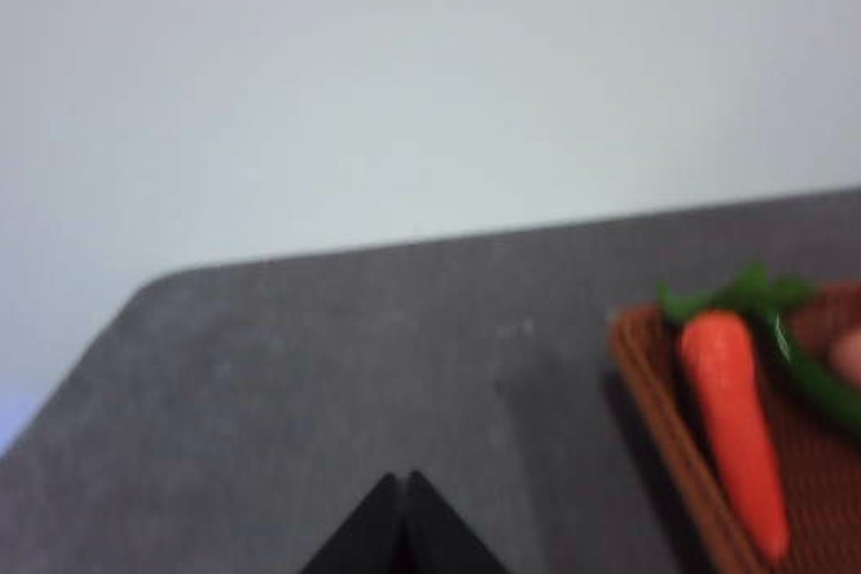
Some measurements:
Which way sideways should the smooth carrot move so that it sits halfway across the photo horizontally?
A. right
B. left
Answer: B
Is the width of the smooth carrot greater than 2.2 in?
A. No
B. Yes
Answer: A
